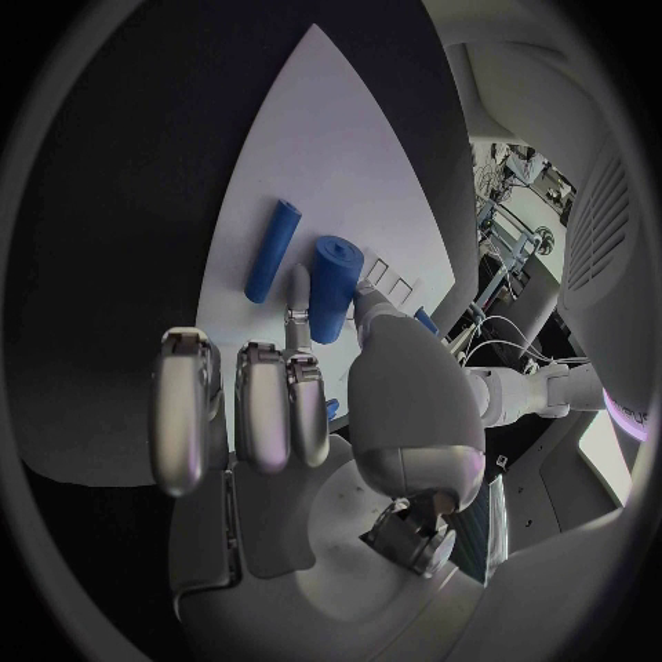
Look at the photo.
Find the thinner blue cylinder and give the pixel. (271, 250)
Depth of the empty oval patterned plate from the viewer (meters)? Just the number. empty oval patterned plate not found
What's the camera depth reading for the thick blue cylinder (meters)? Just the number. 0.114
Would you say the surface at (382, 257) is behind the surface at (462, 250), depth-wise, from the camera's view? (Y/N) N
